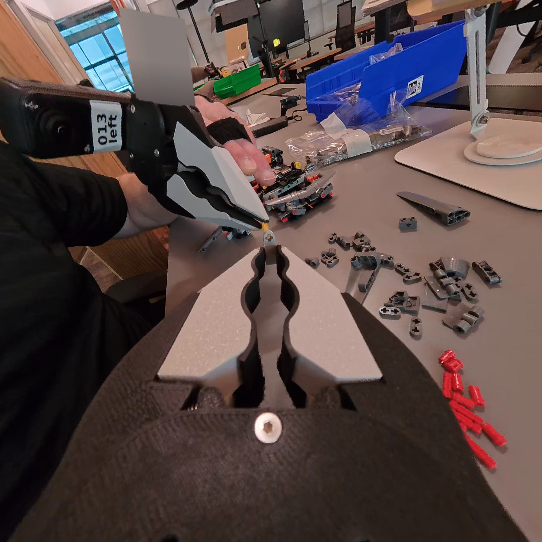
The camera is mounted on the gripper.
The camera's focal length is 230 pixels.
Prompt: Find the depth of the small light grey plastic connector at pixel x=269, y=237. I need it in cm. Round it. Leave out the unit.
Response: 15

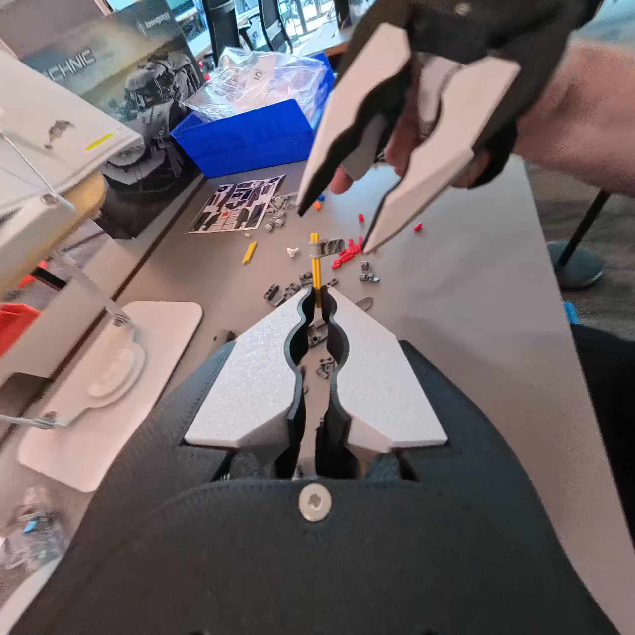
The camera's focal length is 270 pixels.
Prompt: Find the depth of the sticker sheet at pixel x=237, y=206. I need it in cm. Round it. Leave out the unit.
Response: 49

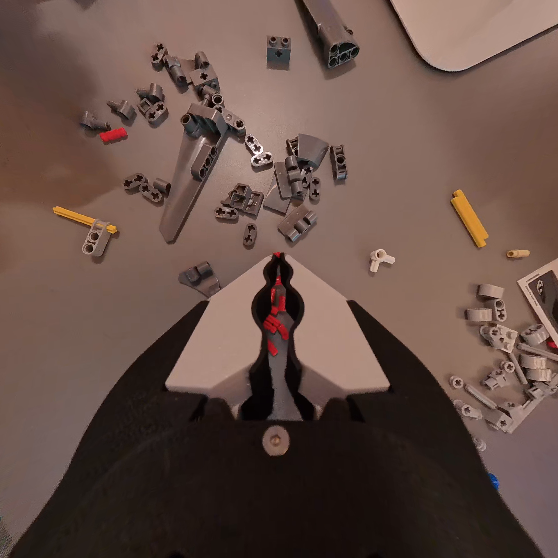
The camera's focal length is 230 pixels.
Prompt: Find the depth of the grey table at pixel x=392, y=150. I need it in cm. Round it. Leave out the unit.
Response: 17

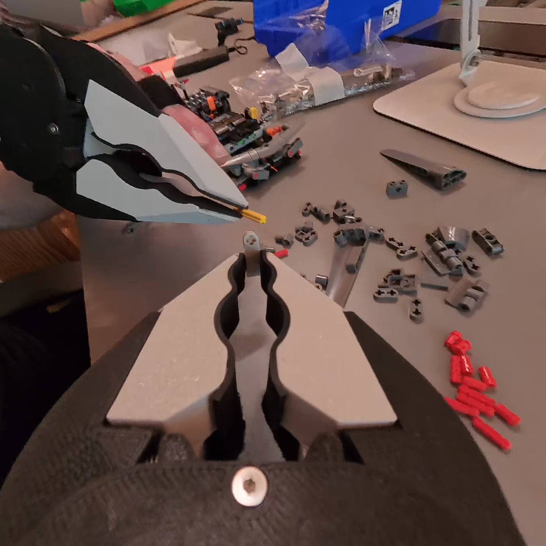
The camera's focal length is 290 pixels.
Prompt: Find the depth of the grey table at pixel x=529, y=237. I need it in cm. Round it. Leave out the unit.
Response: 22

